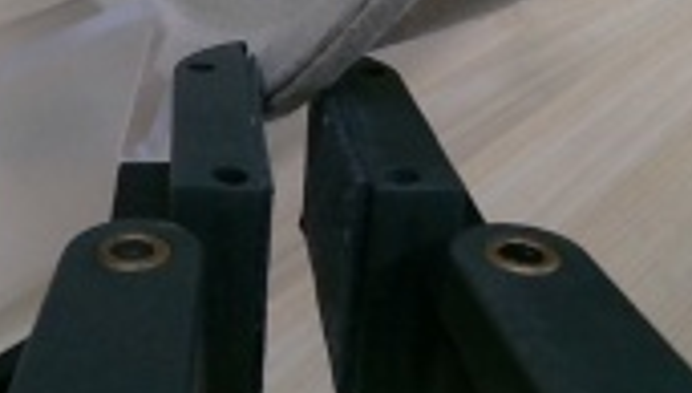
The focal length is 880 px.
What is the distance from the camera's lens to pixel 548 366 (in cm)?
6.6

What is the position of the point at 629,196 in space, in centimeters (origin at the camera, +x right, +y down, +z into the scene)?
(7.2, -0.1, 24.1)

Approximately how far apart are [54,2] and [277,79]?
124 millimetres

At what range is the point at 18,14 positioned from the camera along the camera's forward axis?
0.20 meters

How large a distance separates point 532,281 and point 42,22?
0.550 feet

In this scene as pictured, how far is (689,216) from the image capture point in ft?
0.80

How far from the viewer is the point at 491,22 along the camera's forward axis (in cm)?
26.5

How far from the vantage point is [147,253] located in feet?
0.25

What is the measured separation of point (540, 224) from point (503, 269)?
151 millimetres

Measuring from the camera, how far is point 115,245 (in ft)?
0.25

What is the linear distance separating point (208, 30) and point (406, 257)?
0.07 metres

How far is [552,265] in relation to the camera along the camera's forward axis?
0.08 metres

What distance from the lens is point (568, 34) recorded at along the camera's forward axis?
0.893ft

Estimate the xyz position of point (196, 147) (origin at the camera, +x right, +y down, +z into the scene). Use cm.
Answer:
(-1.5, -0.5, 8.8)

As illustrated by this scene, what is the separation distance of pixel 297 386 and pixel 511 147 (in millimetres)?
93

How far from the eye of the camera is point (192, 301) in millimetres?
69

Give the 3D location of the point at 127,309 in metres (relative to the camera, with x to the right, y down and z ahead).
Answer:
(-0.017, 0.009, 0.067)

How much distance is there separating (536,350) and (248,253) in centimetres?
2.8
